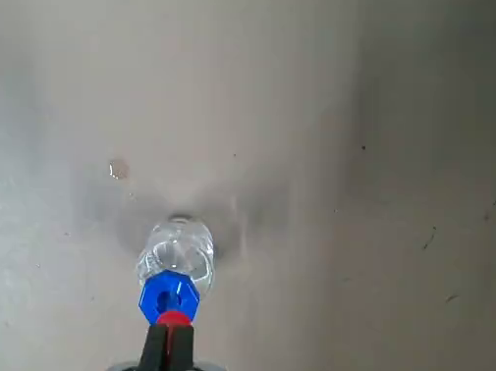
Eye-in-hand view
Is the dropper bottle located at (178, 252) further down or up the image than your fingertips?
up
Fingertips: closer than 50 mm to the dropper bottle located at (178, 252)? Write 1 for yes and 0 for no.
0
